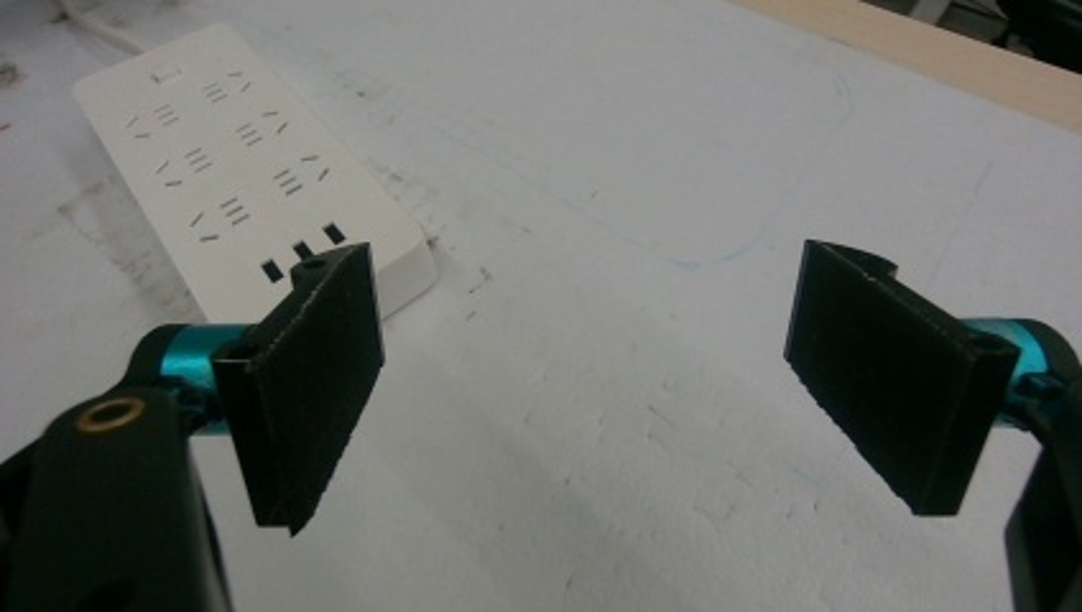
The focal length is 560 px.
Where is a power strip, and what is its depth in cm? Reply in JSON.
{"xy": [243, 179], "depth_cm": 24.6}
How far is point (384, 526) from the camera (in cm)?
19.3
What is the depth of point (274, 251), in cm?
22.3
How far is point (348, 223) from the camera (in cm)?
22.9
